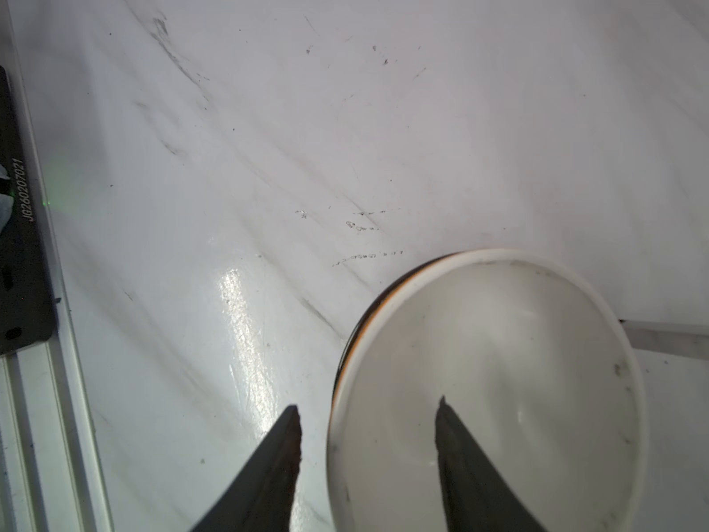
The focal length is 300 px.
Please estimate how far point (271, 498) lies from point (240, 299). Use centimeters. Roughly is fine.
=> About 15 centimeters apart.
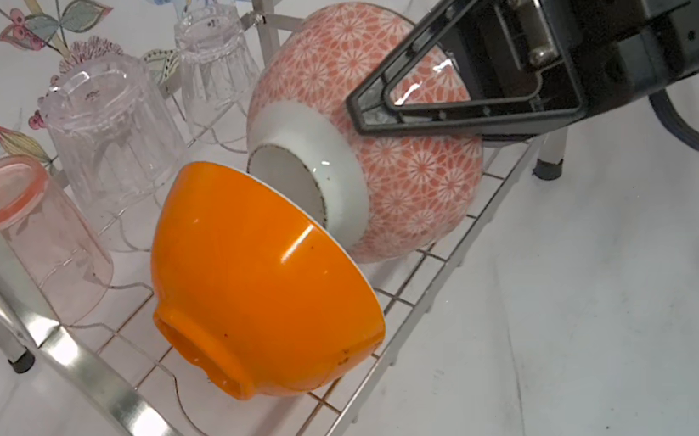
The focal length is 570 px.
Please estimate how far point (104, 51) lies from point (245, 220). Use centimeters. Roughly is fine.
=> About 43 centimeters apart.
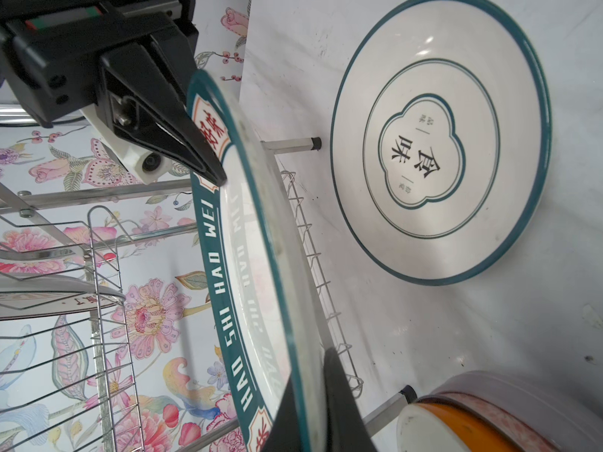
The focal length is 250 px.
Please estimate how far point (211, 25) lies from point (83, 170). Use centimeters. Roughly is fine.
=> About 44 centimeters apart.
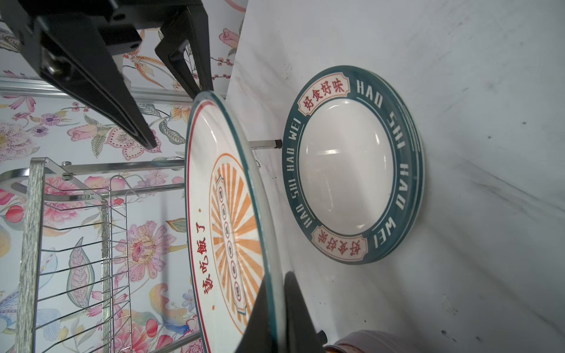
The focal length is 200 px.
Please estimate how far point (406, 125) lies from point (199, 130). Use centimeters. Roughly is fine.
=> About 16 centimeters apart.
